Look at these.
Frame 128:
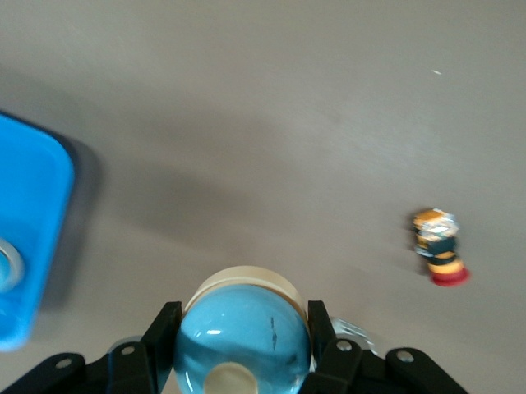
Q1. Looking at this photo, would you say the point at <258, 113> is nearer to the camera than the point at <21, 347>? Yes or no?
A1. yes

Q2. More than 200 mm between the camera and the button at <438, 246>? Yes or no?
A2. yes

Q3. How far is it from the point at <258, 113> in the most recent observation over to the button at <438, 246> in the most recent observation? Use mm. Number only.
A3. 232

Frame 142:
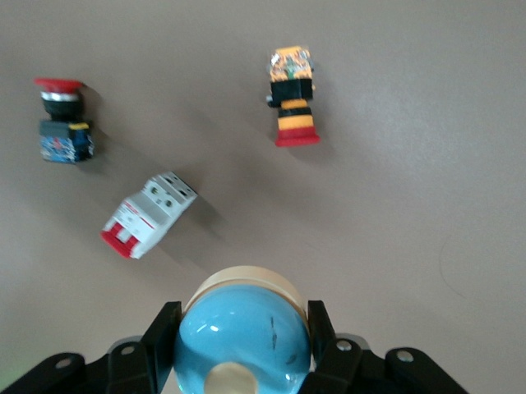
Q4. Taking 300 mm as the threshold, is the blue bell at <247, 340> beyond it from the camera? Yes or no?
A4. no

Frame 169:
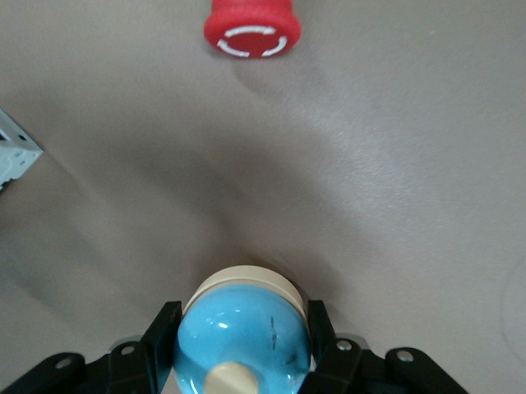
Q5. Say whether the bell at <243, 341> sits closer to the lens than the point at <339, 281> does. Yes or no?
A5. yes

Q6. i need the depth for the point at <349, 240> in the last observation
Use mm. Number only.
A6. 155

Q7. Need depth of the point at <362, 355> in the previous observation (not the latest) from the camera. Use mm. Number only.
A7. 110

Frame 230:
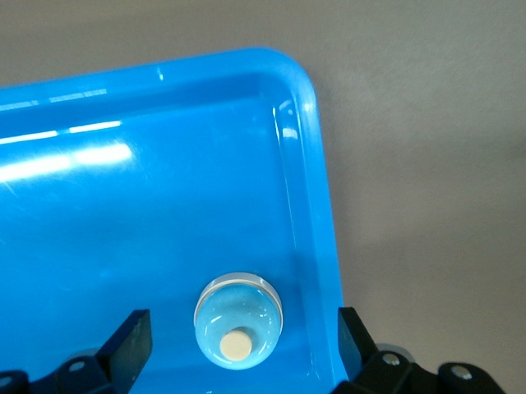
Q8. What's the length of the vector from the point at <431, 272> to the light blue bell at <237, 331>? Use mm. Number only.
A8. 152

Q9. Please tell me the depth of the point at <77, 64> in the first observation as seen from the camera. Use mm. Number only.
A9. 321

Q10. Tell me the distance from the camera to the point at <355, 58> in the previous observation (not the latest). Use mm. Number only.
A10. 142

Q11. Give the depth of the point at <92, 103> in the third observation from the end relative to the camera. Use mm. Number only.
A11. 316

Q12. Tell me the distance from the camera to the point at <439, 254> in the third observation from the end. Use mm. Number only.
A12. 292

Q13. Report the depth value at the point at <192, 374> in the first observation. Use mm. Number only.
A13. 123

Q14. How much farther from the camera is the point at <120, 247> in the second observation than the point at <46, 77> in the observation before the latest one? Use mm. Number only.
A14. 122

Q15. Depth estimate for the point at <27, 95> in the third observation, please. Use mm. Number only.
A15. 152

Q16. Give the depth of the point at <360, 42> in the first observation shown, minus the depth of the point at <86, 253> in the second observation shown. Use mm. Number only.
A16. -57

